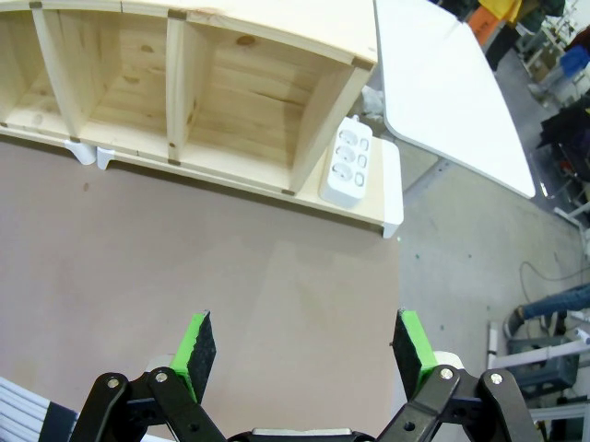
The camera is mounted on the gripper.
the white table seen at (442, 87) behind the power strip seen at (348, 171) (depth) (metres) = 0.43
point (433, 119) behind point (139, 40) (depth) (metres) = 0.40
point (555, 238) behind point (477, 237) (depth) (metres) = 0.36
